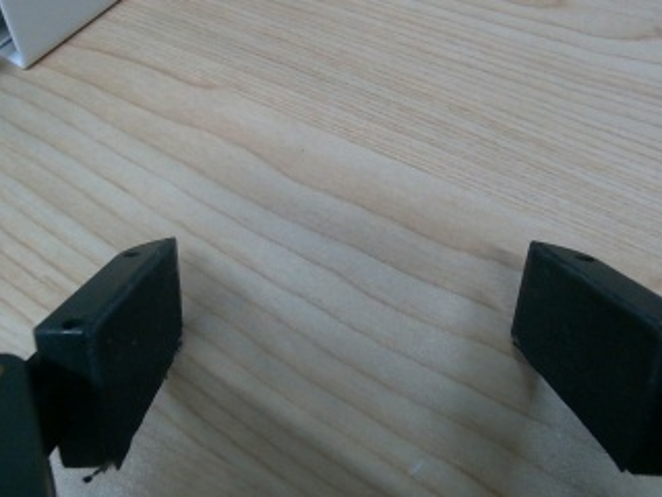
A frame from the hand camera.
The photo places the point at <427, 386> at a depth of 103 mm.
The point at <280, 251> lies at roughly 117 mm from the camera.
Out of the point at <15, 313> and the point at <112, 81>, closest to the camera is the point at <15, 313>.
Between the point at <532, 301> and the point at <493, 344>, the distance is 24 mm.
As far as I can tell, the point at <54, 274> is 109 mm from the camera.
